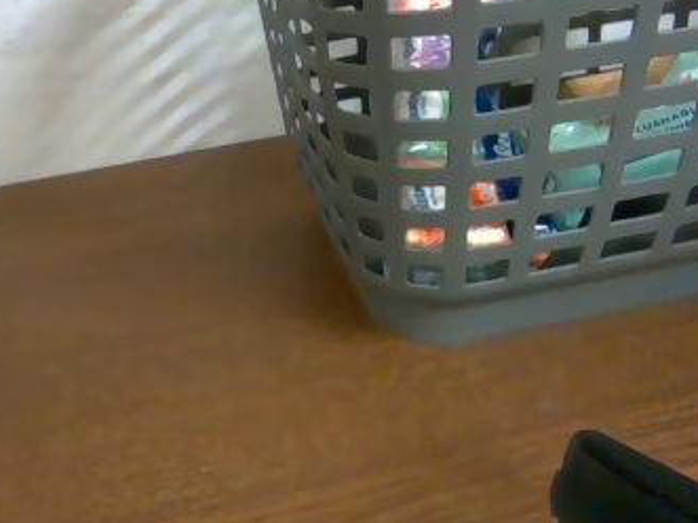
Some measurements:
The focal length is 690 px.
<question>Estimate the distance between the camera and the basket at (393,273). Measure in cm. A rough figure will do. Digits only.</question>
<answer>35</answer>
<question>When you look at this picture and think about how far things are from the camera, which would you say is nearer, the surface at (521,319) or the surface at (386,203)?</question>
<answer>surface at (386,203)</answer>
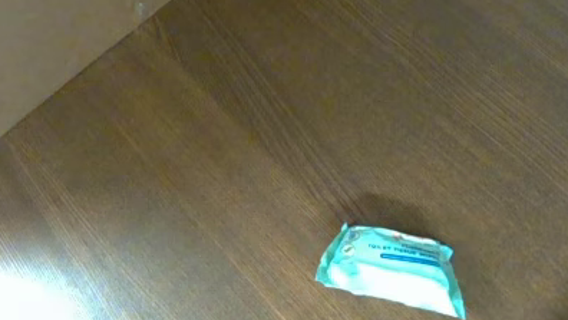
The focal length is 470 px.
<question>Estimate the distance between the camera and the surface at (134,274). Measure in cm. A rough figure will do. Digits only.</question>
<answer>46</answer>
<question>When you look at this picture and think about how far things are from the camera, which would you say is nearer, the table at (165,121) or the wipes pack at (392,267)?</question>
<answer>wipes pack</answer>
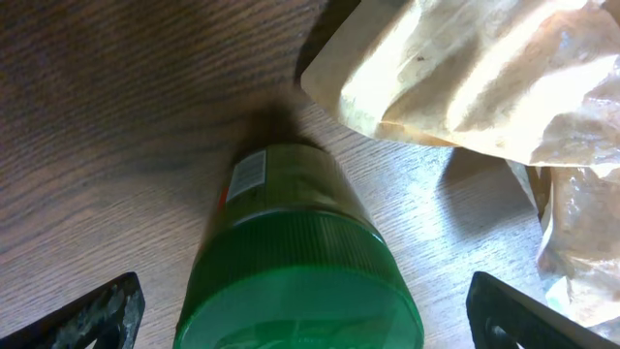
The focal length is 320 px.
<question>Estimate the distance between the camera and the surface at (81,41). Measure in cm. A rough figure will do. Digits only.</question>
<answer>12</answer>
<question>When you look at this picture and think about how far things are from the camera, which would you say is nearer, the surface at (109,134) or the crinkled beige bag at (484,78)?</question>
<answer>crinkled beige bag at (484,78)</answer>
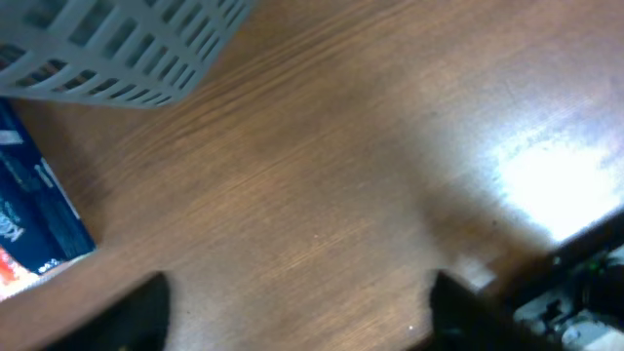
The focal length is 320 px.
<question>Estimate the distance between the camera and the basket at (107,49). Measure in cm. A rough figure will do. Digits only.</question>
<answer>16</answer>
<question>When you look at this picture and think about how far things are from the camera, which would you say is nearer, the surface at (177,74) or the surface at (174,234)?</question>
<answer>surface at (177,74)</answer>
